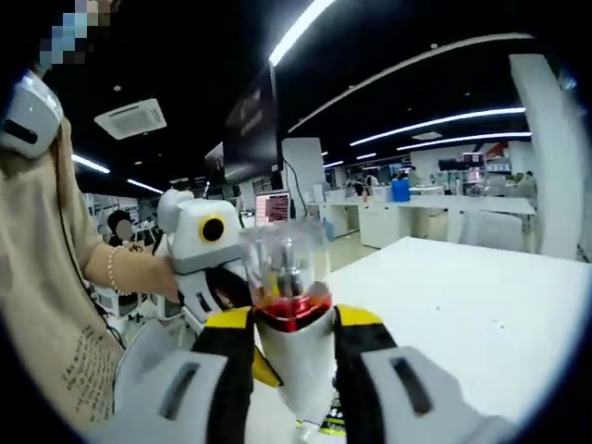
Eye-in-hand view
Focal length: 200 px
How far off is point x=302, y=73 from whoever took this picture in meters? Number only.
2.17
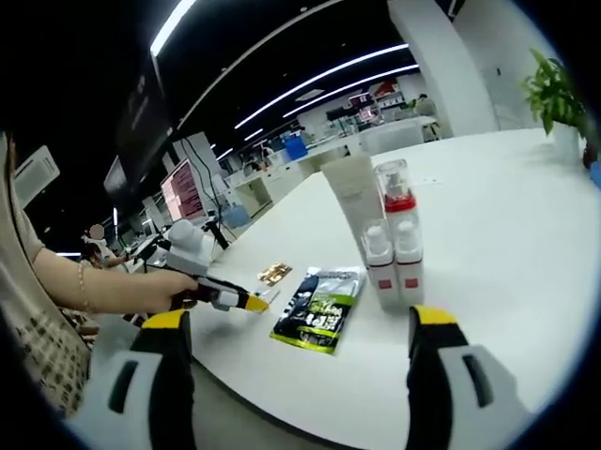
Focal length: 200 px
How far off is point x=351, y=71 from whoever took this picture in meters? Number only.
4.27
